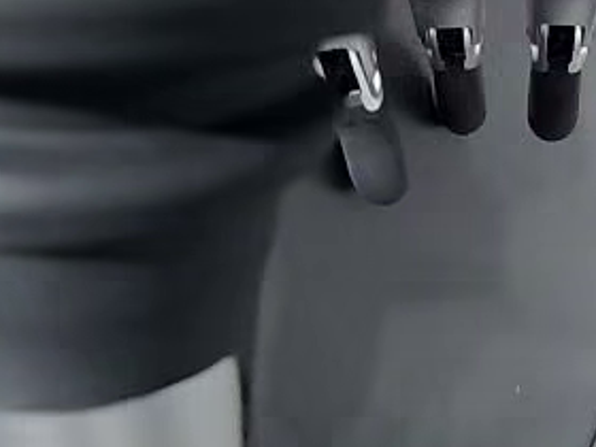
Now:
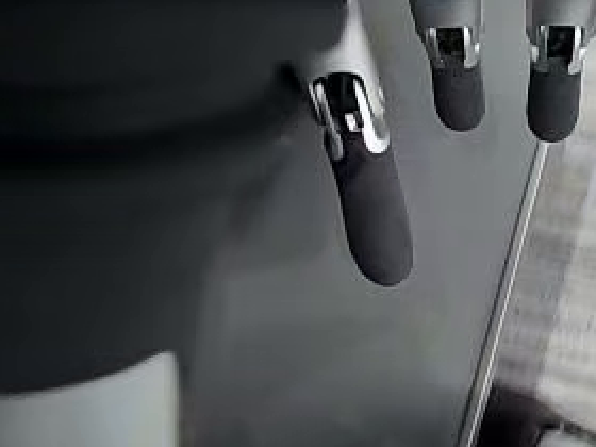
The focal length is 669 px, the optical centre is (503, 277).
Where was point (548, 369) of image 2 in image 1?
out of view
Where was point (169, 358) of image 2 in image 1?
on the gripper
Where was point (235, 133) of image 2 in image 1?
on the gripper
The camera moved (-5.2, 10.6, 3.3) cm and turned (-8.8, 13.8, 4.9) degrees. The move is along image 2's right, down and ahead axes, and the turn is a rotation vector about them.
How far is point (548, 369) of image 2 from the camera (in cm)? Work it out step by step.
In image 1: out of view, so can't triangulate
Depth by eye ~ 56.8 cm
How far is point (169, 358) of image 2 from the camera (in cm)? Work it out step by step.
In image 1: it moves with the camera, so can't triangulate
Depth by eye ~ 7.8 cm
